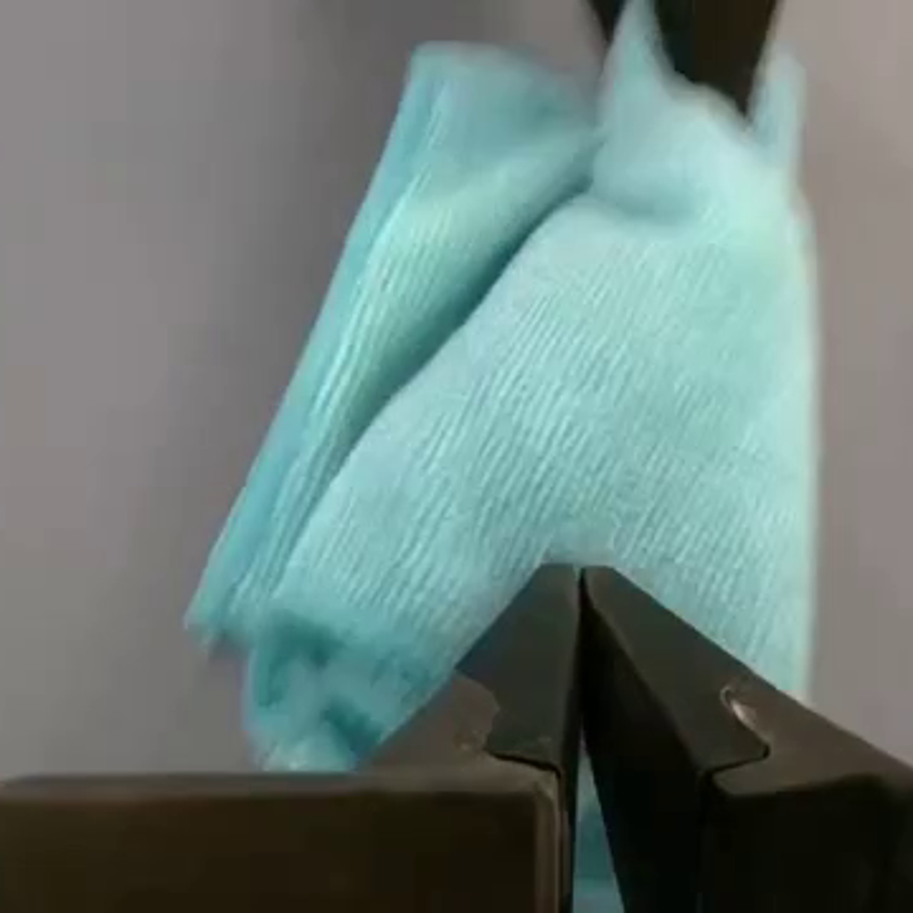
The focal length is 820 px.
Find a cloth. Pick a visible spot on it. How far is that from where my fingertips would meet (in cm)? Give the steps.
Where the fingertips would meet: at (575, 608), depth ≈ 11.0 cm
Cloth: at (551, 407), depth ≈ 11.7 cm
Ahead = object depth − fingertip depth = 11.7 − 11.0 = 0.7 cm
Right of the fingertips ≈ -0.3 cm
Down from the fingertips ≈ -2.7 cm
Straight-line distance = √(ahead² + right² + down²) = √(0.7² + (-0.3)² + (-2.7)²) = 2.8 cm
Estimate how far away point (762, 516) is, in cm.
11.5
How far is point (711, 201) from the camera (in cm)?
13.5
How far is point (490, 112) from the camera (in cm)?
15.2
